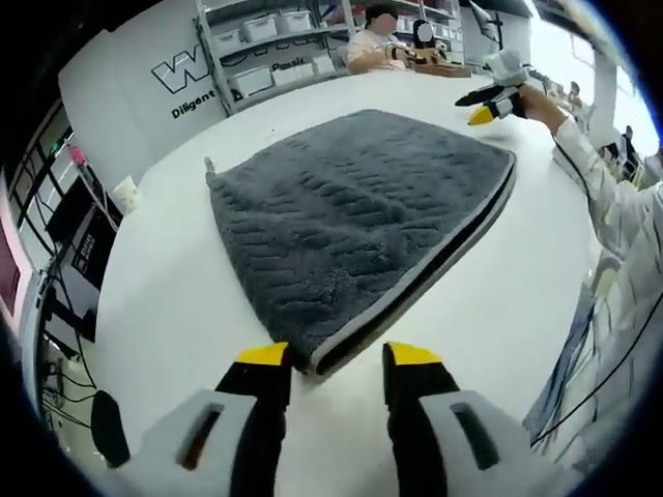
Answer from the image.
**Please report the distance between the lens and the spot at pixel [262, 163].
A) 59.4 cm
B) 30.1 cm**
B

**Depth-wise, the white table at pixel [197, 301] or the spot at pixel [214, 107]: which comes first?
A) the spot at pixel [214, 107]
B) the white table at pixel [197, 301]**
B

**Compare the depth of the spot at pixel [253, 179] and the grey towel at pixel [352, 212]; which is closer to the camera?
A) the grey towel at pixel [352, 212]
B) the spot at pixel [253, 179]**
A

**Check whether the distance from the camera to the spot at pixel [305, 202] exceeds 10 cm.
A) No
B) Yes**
B

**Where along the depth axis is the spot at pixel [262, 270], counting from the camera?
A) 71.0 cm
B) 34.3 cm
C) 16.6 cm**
C

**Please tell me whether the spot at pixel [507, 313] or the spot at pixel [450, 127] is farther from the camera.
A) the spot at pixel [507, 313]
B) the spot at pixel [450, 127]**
B

